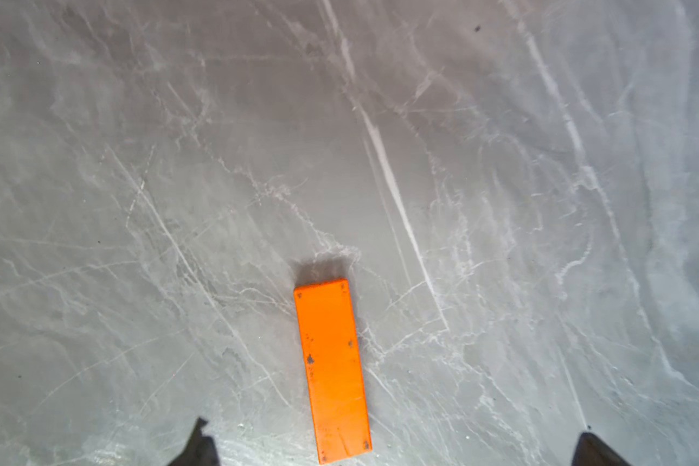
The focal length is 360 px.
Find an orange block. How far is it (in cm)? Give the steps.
Location: (333, 371)
Endpoints: (320, 283), (346, 458)
Size in pixels = √((346 − 320)² + (458 − 283)²) = 177 px
Real size ≈ 9.0 cm
Distance = focal length × real size ÷ size in pixels = 360 × 9.0 ÷ 177 = 18.3 cm
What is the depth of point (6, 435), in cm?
17.4
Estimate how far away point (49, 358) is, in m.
0.178
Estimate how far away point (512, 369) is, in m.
0.236
